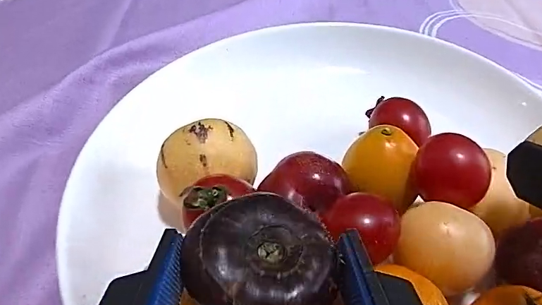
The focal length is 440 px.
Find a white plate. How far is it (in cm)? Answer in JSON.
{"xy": [301, 87], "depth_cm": 25.6}
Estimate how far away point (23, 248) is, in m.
0.19
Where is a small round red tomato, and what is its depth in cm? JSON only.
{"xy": [450, 166], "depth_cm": 14.9}
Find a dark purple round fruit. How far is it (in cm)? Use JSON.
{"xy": [258, 259], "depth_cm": 10.7}
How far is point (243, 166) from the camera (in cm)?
17.3
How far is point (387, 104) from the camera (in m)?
0.21
